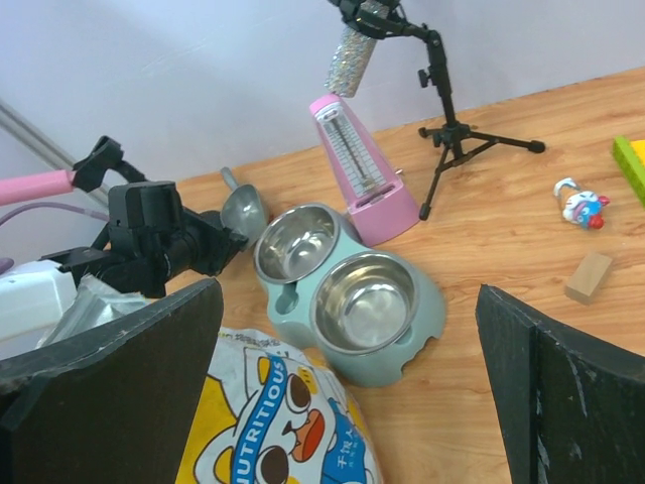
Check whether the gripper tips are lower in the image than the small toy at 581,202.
yes
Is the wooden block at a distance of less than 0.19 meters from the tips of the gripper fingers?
no
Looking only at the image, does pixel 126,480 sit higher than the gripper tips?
no
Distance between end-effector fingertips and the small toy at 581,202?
around 0.419 meters
